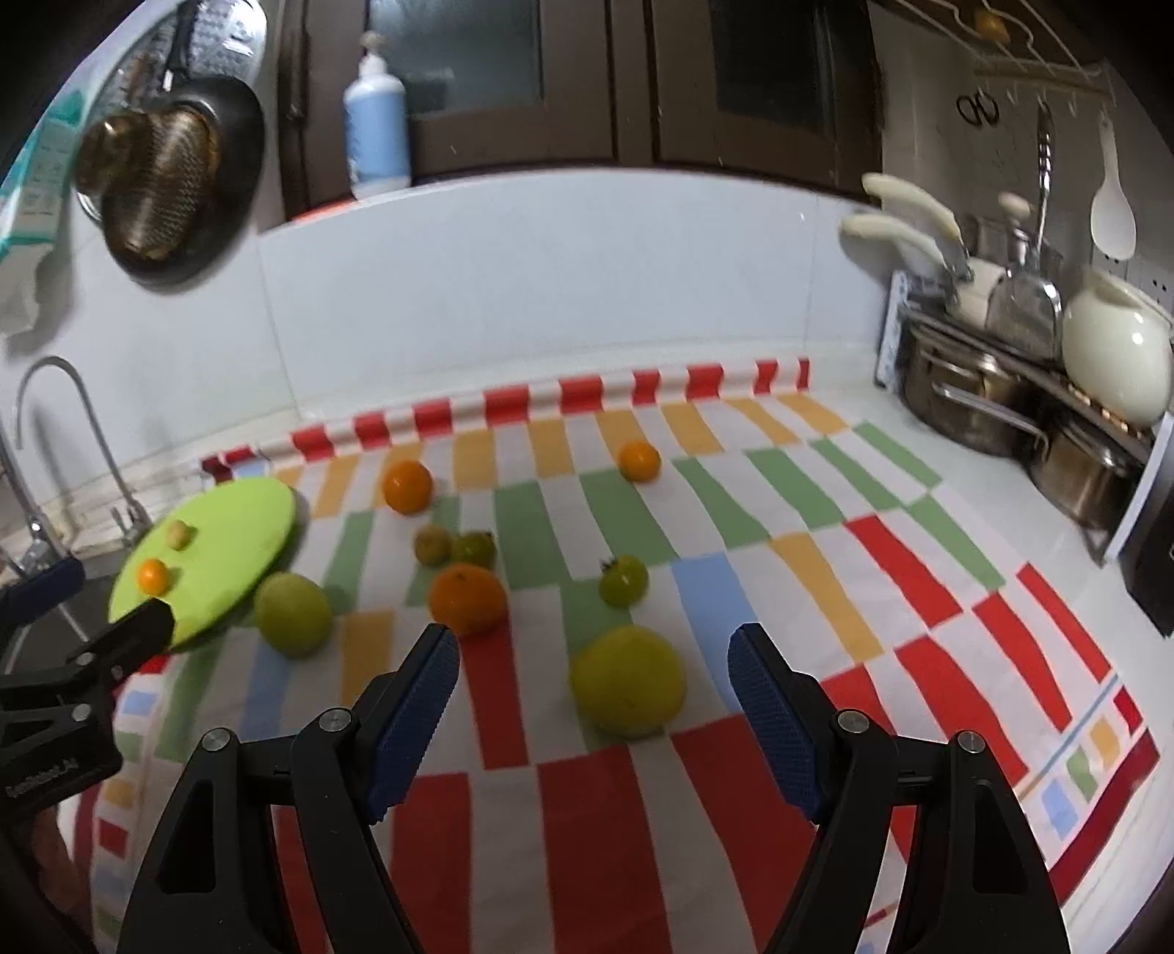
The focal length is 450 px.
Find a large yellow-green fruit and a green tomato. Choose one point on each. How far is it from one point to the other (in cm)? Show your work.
Large yellow-green fruit: pixel (629, 677), depth ≈ 17.5 cm
Green tomato: pixel (625, 577), depth ≈ 24.5 cm
Gap across the image ≈ 3.1 cm
Depth gap = 24.5 − 17.5 = 7.0 cm
Distance = √(gap across the image² + depth gap²) = √(3.1² + 7.0²) = 7.7 cm
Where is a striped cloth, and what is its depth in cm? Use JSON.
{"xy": [536, 833], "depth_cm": 15.2}
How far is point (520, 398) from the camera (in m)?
0.431
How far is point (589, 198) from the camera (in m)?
0.353
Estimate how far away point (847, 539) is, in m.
0.289
